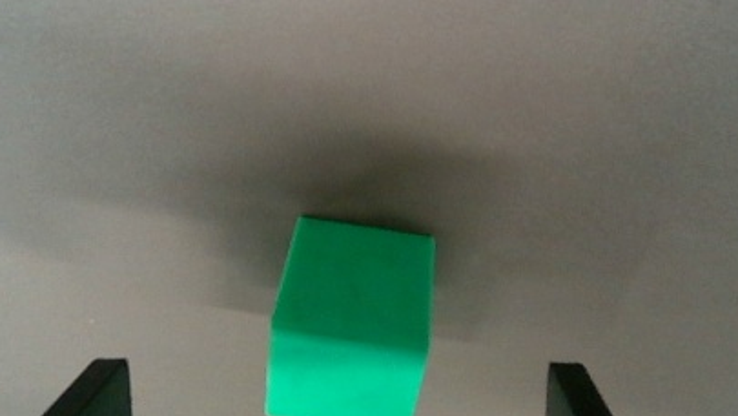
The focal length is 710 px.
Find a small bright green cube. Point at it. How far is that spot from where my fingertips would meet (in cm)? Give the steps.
Where the fingertips would meet: at (339, 406), depth: about 16.4 cm
Small bright green cube: at (352, 325), depth: about 15.3 cm
Ahead = object depth - fingertip depth = 15.3 - 16.4 = -1.1 cm
Right of the fingertips: about 0.4 cm
Down from the fingertips: about -2.2 cm
Distance = sqrt(ahead^2 + right^2 + down^2) = sqrt((-1.1)^2 + 0.4^2 + (-2.2)^2) = 2.5 cm
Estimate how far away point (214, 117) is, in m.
0.161
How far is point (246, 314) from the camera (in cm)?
20.0
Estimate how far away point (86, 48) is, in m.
0.154
